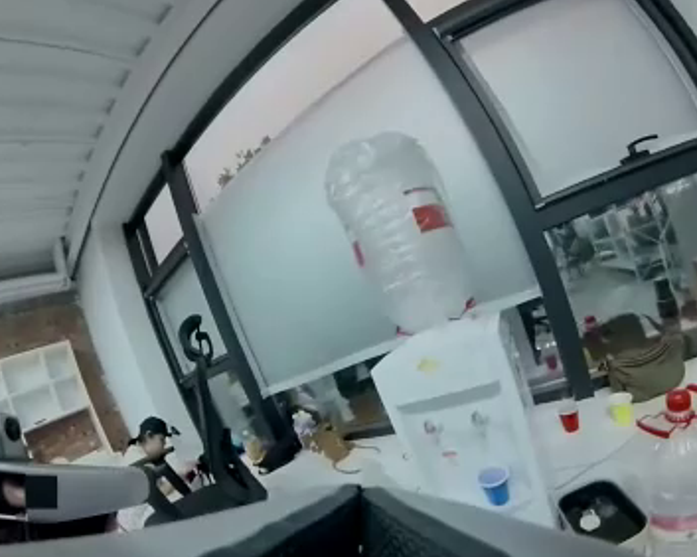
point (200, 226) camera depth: 6 feet.
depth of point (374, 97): 4 feet.
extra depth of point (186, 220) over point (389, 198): 4 feet.
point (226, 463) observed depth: 3 feet.
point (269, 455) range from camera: 5 feet.
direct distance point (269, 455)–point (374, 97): 6 feet.
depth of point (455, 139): 4 feet.
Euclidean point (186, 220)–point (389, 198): 6 feet.
